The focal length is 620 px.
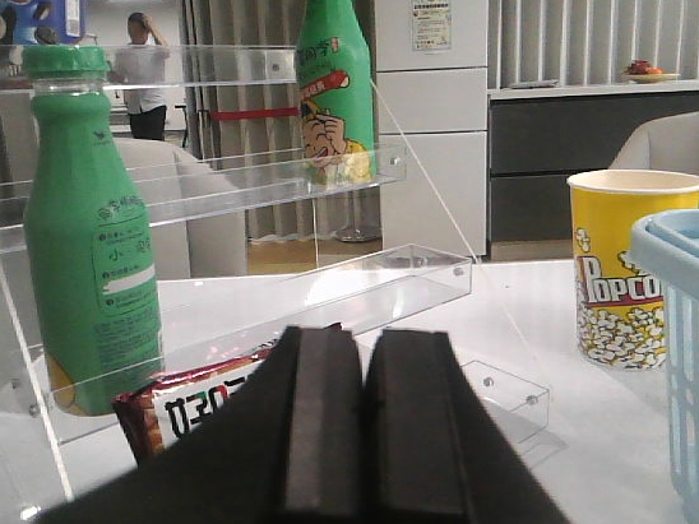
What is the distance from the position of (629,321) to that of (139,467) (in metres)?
0.586

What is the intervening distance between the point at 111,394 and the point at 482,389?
34.1cm

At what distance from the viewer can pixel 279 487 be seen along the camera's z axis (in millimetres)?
75

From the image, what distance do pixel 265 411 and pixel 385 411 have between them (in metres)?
0.017

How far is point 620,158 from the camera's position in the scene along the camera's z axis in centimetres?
170.0

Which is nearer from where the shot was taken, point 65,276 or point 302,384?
point 302,384

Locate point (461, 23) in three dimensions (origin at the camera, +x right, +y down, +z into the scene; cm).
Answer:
(63.2, -135.1, 347.9)

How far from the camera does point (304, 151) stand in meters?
0.564

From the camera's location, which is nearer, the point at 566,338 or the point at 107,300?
the point at 107,300

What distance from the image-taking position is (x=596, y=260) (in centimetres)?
58.3

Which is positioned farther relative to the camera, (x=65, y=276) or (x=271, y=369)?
(x=65, y=276)

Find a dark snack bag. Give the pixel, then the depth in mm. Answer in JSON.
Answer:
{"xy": [202, 400], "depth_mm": 349}

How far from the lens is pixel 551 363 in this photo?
623 millimetres

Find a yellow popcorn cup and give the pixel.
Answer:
(633,267)

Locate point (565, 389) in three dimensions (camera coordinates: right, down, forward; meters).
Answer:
(0.197, 0.116, 0.574)

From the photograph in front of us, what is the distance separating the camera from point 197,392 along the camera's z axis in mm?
348

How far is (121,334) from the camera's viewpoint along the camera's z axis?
0.363 metres

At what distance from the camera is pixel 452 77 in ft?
11.729

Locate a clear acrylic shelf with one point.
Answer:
[278, 184]

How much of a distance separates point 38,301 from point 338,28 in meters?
0.313
